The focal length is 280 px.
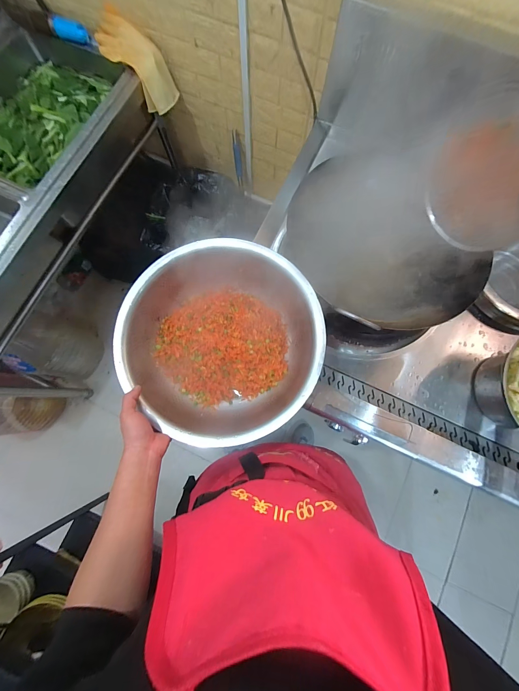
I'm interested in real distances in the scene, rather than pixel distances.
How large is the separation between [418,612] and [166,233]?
1232mm

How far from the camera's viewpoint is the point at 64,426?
4.251 feet

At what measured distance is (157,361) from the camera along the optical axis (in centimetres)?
60.2

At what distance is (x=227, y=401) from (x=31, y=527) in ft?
4.153

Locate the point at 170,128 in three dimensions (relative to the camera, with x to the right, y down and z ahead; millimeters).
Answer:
(-326, -796, 1035)

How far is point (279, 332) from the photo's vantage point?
615 mm

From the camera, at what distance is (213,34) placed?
74.5 cm

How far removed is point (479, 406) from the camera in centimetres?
66.6

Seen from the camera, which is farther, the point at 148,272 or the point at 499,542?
the point at 499,542

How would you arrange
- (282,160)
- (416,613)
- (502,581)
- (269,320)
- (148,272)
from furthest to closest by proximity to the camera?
(502,581) > (282,160) > (269,320) > (148,272) > (416,613)

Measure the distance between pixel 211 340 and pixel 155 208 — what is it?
2.509 ft

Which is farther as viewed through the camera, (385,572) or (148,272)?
(148,272)

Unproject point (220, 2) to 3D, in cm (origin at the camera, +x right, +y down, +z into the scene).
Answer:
(-9.4, -82.6, 67.8)

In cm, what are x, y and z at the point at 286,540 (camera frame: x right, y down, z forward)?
(2.9, 21.1, 30.5)

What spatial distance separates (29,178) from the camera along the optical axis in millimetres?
833

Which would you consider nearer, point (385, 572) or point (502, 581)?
point (385, 572)

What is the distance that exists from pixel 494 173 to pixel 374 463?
45.33 inches

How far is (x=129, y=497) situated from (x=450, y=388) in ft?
2.289

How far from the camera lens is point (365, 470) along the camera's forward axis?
4.184 ft

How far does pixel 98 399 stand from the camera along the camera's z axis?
1362mm

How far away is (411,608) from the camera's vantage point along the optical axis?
0.231 metres

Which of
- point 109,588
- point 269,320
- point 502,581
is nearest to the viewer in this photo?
point 109,588

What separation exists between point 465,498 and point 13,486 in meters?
1.941
